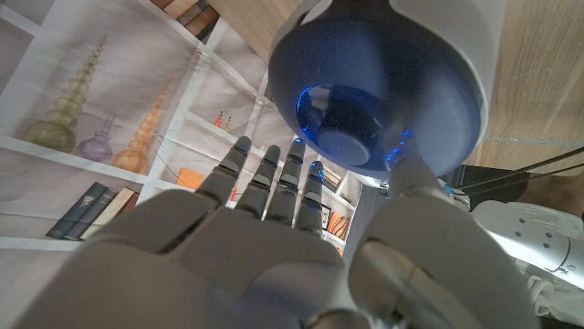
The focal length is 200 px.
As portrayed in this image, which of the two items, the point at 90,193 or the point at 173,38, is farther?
the point at 173,38

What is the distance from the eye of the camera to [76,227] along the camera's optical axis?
0.38 metres

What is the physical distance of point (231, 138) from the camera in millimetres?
565

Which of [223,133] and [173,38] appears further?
[223,133]

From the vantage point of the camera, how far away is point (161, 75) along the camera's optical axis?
437 mm

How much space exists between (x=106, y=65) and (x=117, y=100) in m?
0.06

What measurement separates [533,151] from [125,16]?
101.0 cm

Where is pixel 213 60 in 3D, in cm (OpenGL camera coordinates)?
(-20.3, 25.5, -50.9)

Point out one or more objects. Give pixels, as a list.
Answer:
- lid [366,100]

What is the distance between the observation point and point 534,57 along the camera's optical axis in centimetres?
33.8

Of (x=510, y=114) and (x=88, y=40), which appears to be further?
(x=510, y=114)

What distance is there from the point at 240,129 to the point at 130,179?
0.897 ft

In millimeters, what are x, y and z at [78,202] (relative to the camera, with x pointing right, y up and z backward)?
(-397, -52, -374)

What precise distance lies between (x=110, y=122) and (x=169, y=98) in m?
0.12

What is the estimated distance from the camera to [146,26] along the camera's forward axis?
40.9cm

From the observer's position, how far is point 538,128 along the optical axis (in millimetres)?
476

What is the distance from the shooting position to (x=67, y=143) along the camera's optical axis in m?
0.36

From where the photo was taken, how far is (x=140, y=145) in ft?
1.40
